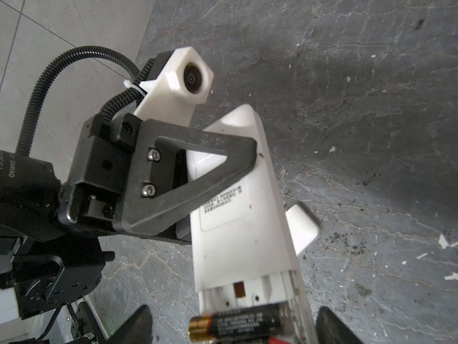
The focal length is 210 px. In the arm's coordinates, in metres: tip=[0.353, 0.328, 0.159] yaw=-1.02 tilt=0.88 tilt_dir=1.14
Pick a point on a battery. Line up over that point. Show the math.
Battery: pixel (253, 322)
Going straight down, the gripper lands at: (232, 315)
Offset right in the picture: about 0.011 m
Offset up in the picture: about -0.001 m
Picture right, in the arm's axes = (cos(yaw), sin(yaw)) = (cos(-1.02), sin(-1.02)) = (0.523, -0.852)
Picture up, in the arm's axes = (-sin(yaw), cos(yaw)) = (0.852, 0.523)
Move = offset right * picture right + offset up * picture up = 0.011 * (0.523, -0.852) + (-0.001) * (0.852, 0.523) = (0.005, -0.010) m
Target = tip + move = (0.353, 0.328) + (0.005, -0.010) = (0.358, 0.318) m
Length of the move = sqrt(0.005^2 + (-0.010)^2) = 0.011 m
Lined up before the move (within 0.02 m)? 0.011 < 0.02, so yes
